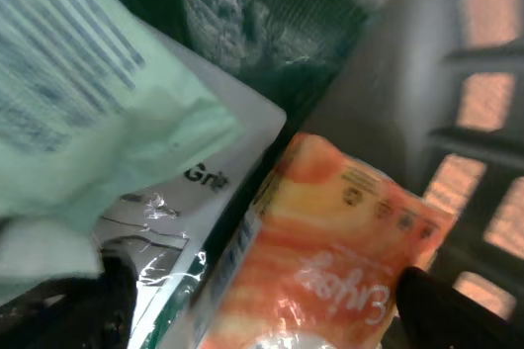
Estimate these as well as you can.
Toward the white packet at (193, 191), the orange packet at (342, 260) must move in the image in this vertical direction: up.
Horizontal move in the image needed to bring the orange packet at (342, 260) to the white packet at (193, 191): left.
